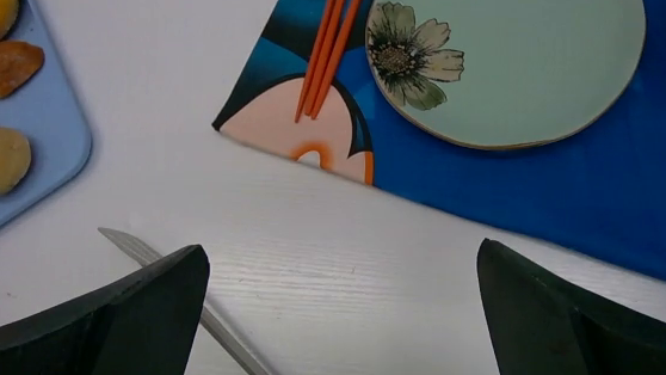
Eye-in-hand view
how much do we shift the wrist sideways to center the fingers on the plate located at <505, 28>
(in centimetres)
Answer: Right by 11.9 centimetres
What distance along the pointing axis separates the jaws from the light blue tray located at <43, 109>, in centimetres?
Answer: 26.0 centimetres
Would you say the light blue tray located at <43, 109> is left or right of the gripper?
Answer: Left
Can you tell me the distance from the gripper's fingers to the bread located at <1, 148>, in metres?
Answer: 0.386 metres
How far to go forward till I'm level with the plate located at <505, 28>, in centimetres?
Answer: 24.5 centimetres
